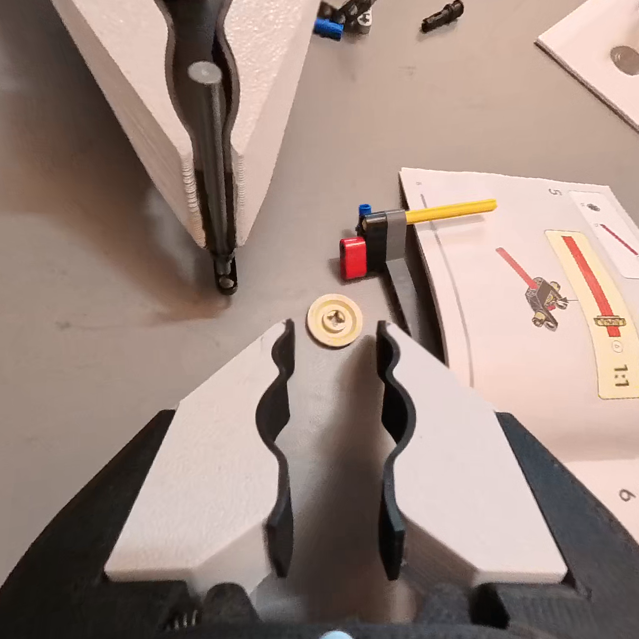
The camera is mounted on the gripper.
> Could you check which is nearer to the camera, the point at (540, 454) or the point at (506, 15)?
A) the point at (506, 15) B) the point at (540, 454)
B) the point at (540, 454)
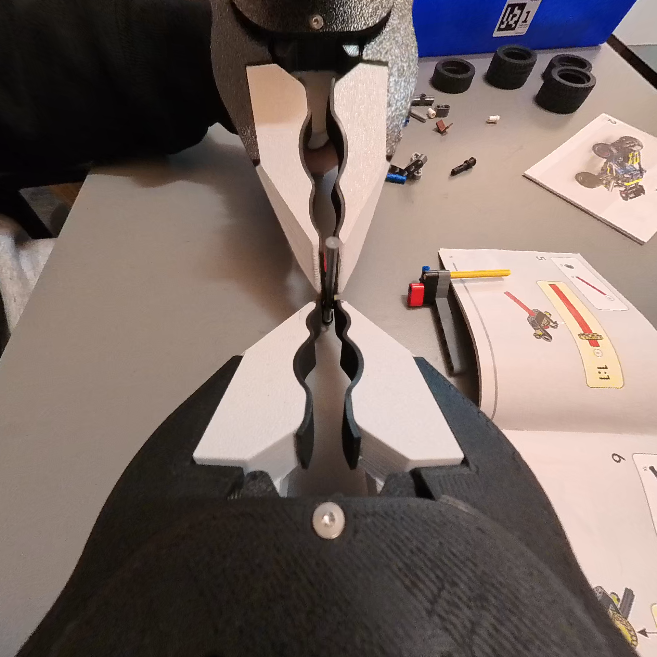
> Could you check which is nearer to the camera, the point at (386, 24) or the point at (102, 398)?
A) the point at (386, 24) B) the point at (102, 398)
A) the point at (386, 24)
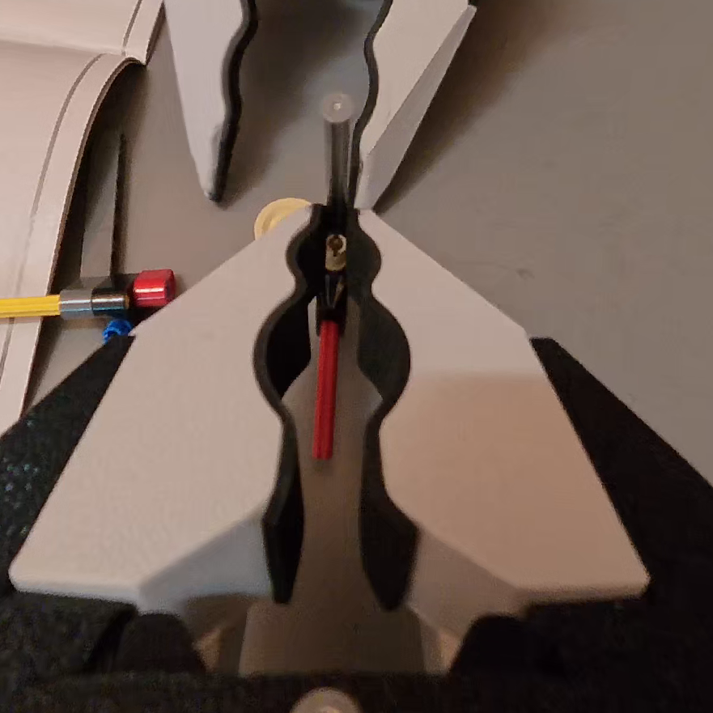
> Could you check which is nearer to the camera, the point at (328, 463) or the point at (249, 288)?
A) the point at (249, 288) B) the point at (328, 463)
A) the point at (249, 288)
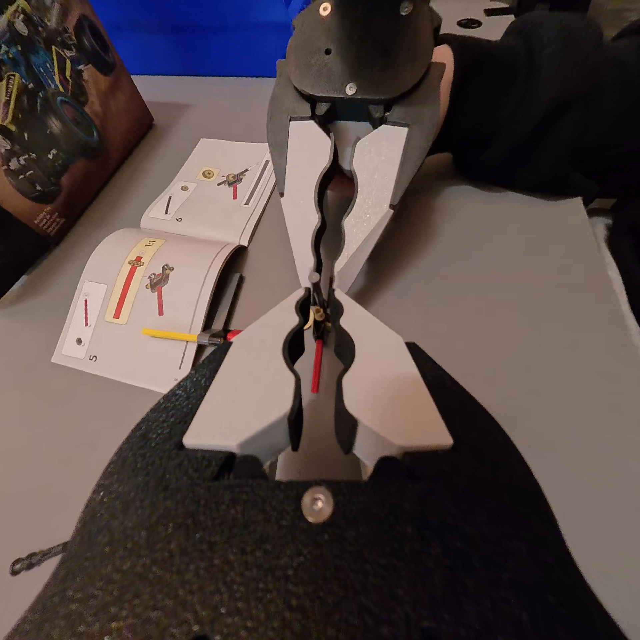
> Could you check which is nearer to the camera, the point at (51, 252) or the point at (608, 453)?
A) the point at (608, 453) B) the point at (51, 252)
A) the point at (608, 453)
